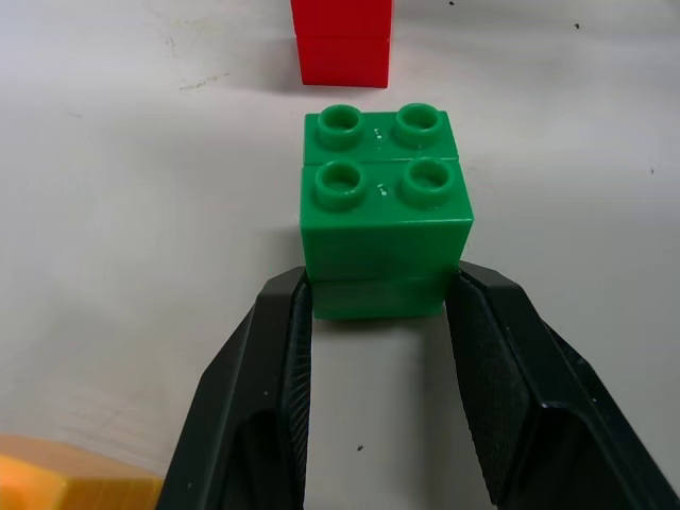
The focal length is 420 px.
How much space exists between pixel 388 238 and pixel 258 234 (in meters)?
0.048

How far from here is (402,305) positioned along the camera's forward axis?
10.6 centimetres

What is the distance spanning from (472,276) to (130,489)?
0.078 metres

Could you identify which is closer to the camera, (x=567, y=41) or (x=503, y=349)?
(x=503, y=349)

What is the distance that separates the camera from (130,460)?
9.4 cm

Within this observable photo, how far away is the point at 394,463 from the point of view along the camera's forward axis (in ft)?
0.291

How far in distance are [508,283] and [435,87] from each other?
0.301 ft

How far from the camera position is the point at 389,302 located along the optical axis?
0.342ft

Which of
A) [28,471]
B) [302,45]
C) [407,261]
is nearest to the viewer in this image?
[28,471]

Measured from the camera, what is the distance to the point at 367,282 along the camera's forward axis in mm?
96

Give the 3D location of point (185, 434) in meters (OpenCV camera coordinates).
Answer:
(-0.023, 0.026, 0.062)

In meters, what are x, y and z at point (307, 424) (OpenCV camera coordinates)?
(-0.007, 0.036, 0.089)

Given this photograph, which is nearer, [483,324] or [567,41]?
[483,324]

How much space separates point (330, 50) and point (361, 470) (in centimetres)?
12.3

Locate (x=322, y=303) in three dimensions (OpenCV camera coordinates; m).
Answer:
(-0.004, 0.012, 0.104)

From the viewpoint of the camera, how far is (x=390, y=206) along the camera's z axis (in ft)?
0.275

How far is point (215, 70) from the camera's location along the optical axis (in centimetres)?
15.9

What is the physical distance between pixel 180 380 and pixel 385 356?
50 millimetres

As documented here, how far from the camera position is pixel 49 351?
107 mm

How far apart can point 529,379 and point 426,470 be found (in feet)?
0.128

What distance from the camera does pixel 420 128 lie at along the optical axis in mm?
98

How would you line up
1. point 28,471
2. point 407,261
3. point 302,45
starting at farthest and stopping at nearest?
1. point 302,45
2. point 407,261
3. point 28,471

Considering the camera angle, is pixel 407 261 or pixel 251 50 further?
pixel 251 50
